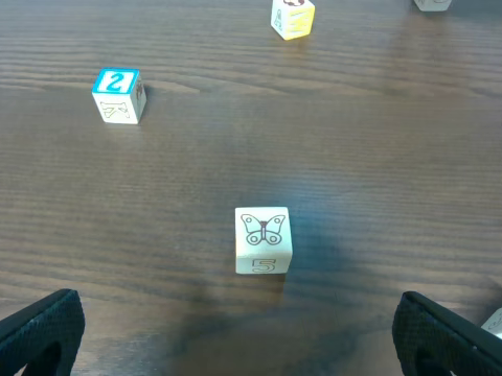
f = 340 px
<question>what depth is the butterfly block at (265,250) at</question>
<answer>17.8 centimeters</answer>
<question>Test item: indicate whether the butterfly block at (265,250) is located left or right of the gripper.</question>
<answer>right</answer>
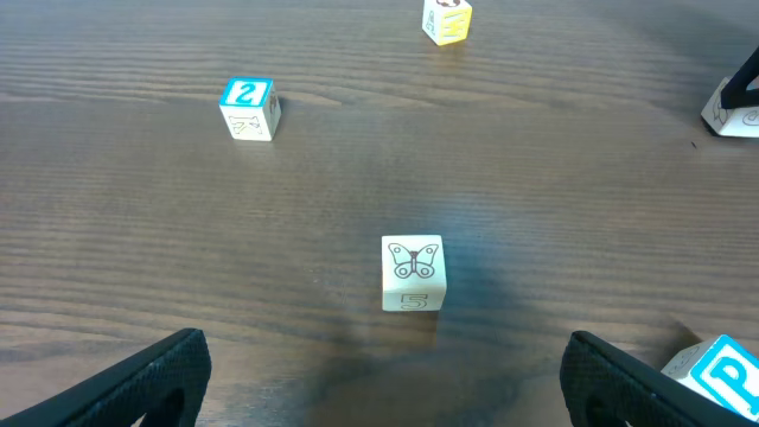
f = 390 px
<question>what depth is the butterfly block at (412,253) at</question>
<answer>18.6 centimeters</answer>
<question>Test item: indicate whether the butterfly block at (412,253) is located left or right of the gripper.</question>
<answer>right</answer>
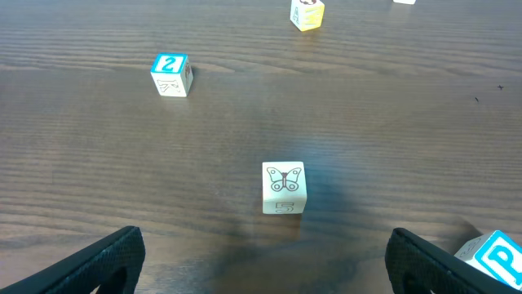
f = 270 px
<question>what depth is the butterfly block at (283,174) at</question>
<answer>18.6 centimeters</answer>
<question>Test item: indicate whether the butterfly block at (283,174) is located left or right of the gripper.</question>
<answer>right</answer>
